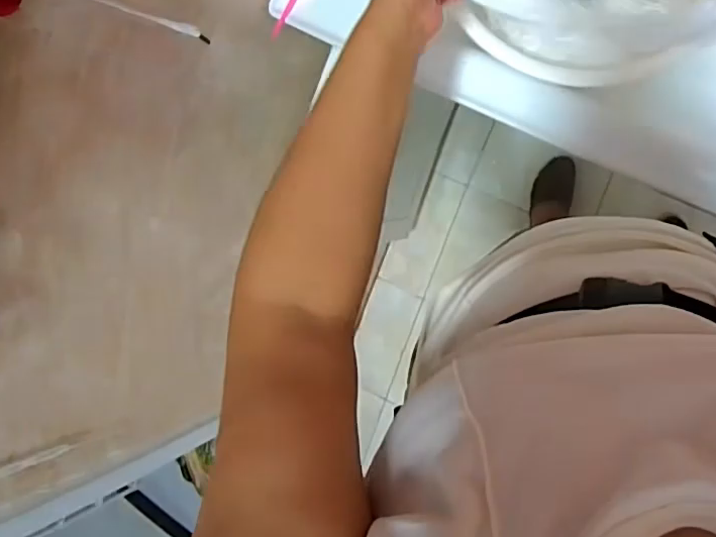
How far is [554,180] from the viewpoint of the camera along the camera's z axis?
127.4cm

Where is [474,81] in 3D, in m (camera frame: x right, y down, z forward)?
(0.120, -0.196, 0.622)

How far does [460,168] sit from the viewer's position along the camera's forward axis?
139.5 centimetres

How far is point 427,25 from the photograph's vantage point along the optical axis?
17.14 inches

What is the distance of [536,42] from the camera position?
61.9 cm

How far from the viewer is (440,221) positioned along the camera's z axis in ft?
4.676

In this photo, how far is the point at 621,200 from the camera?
4.237ft

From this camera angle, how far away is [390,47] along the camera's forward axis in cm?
41.5

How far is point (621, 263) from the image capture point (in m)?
0.394

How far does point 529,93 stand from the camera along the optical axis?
1.974 ft
